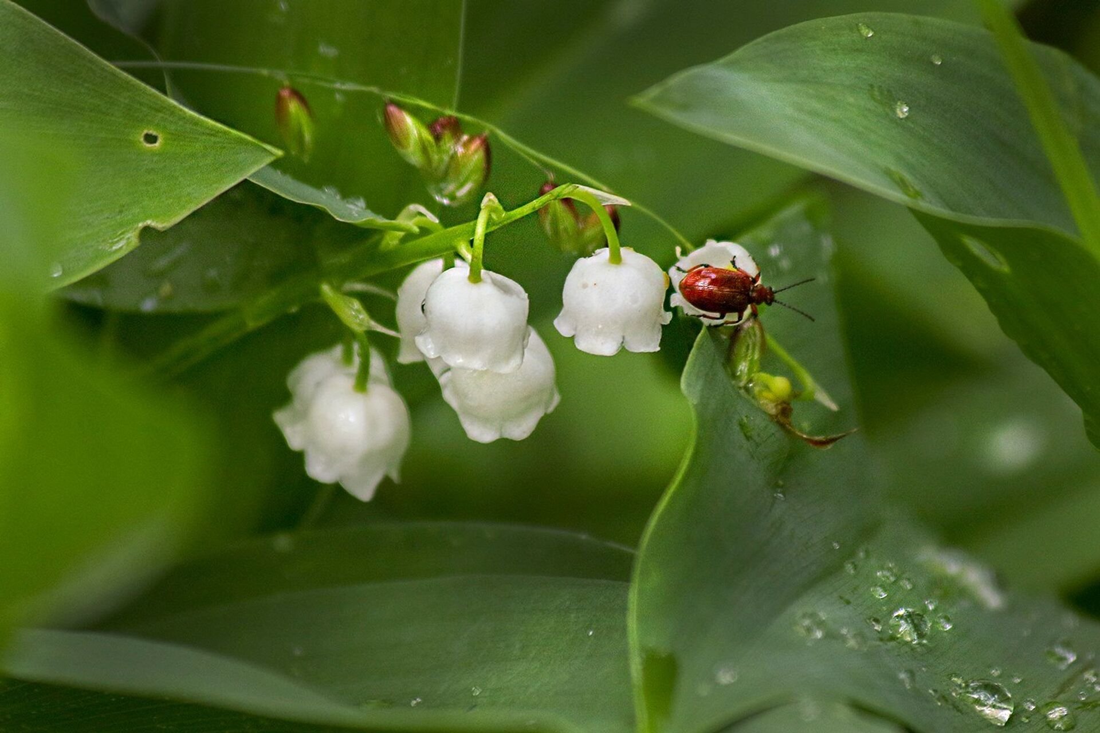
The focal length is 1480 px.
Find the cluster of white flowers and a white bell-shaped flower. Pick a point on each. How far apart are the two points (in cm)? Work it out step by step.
Cluster of white flowers: at (479, 356), depth ≈ 9.6 cm
White bell-shaped flower: at (345, 423), depth ≈ 10.7 cm
Difference in the image plane ≈ 1.1 cm
Depth difference = 10.7 − 9.6 = 1.1 cm
Total distance = √(difference in the image plane² + depth difference²) = √(1.1² + 1.1²) = 1.6 cm
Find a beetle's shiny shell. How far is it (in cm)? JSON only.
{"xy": [717, 289], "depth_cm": 9.9}
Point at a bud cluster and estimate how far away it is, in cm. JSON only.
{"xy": [440, 154], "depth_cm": 10.4}
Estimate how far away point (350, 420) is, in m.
0.107
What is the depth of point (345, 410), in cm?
10.7
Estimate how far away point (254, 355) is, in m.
0.118
